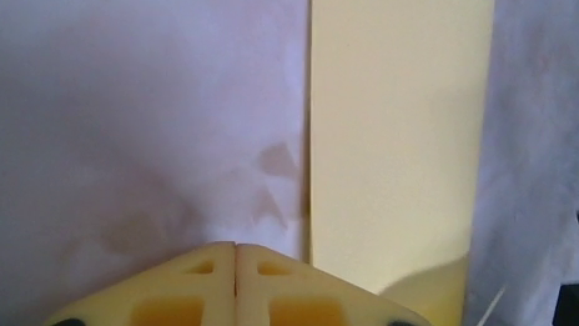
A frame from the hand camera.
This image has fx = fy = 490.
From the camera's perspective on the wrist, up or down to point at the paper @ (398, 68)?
The gripper should go up.
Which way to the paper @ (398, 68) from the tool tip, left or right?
Right for the paper @ (398, 68).
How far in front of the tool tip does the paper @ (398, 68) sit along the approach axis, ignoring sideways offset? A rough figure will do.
Approximately 55 mm.
